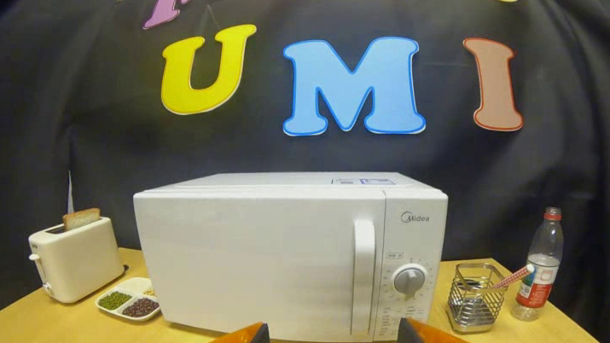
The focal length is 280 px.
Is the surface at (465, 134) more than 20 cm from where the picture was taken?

yes

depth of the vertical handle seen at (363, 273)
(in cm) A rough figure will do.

27 cm

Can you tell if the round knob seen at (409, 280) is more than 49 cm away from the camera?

no

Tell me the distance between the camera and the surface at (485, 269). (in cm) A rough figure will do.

39 cm

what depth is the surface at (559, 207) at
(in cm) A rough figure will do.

46 cm

